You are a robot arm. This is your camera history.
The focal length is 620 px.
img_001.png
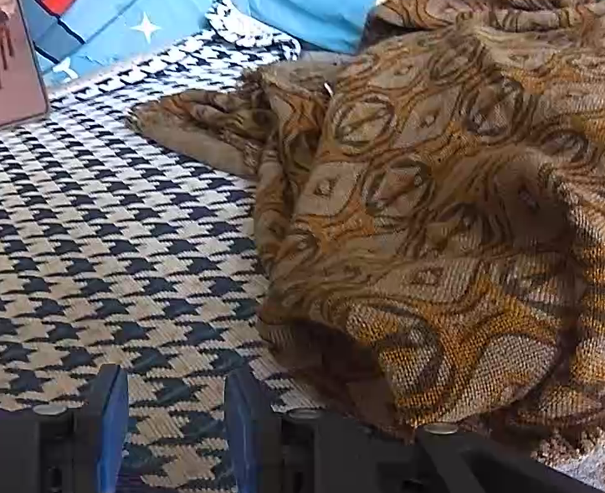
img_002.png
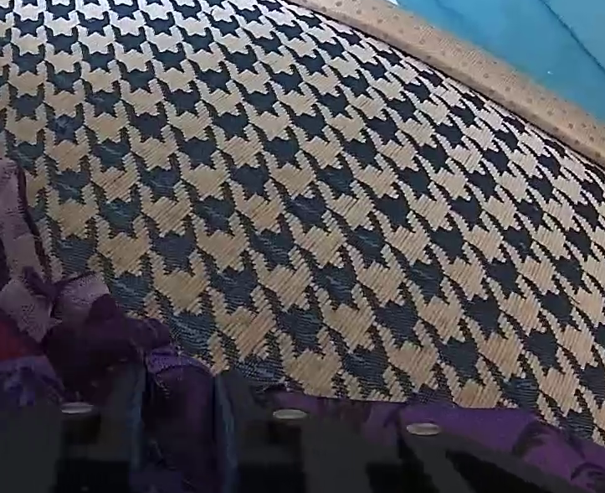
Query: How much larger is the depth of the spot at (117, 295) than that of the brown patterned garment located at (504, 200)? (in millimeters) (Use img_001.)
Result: Roughly 80 millimetres.
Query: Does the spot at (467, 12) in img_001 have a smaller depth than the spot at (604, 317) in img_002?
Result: No.
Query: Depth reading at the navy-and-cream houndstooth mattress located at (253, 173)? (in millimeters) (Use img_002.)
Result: Roughly 235 millimetres.
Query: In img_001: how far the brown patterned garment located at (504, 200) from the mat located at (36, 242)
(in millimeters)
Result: Roughly 246 millimetres.
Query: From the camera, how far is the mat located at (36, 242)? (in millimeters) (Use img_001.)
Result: Roughly 322 millimetres.
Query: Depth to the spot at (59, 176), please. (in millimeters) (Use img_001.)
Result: Roughly 388 millimetres.
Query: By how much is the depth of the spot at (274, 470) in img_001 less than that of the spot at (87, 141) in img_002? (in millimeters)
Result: 134 millimetres.
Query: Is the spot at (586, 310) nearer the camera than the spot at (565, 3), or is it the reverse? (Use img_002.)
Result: The spot at (586, 310).
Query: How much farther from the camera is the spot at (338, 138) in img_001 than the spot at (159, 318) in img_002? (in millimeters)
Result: 99 millimetres.
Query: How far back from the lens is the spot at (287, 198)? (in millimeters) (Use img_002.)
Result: Roughly 230 millimetres.
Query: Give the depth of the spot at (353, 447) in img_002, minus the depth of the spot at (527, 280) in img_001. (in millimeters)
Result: -82 millimetres.
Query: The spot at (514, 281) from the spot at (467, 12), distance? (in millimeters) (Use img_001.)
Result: Roughly 256 millimetres.
